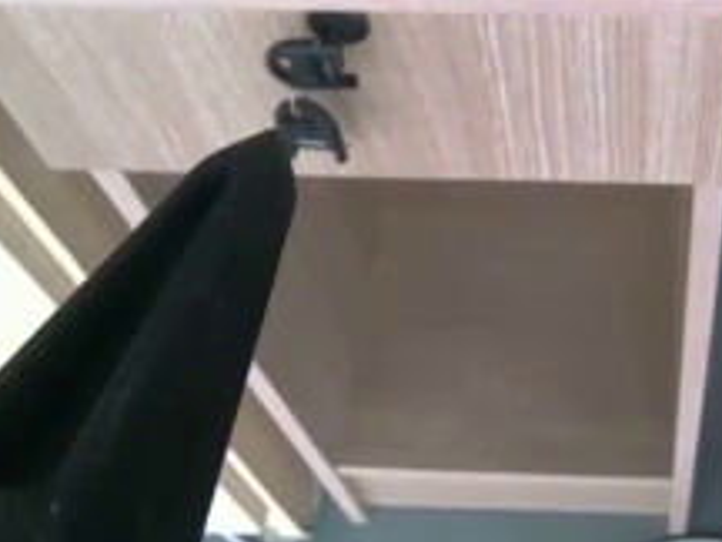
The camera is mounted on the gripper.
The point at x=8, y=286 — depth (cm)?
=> 54.0 centimeters
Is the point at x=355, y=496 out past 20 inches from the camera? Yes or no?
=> yes
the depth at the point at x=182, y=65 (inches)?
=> 15.5 inches
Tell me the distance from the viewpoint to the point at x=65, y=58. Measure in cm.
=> 40.2 centimeters
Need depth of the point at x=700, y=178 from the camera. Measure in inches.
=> 15.8 inches
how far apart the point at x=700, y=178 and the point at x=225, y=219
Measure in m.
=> 0.320 meters
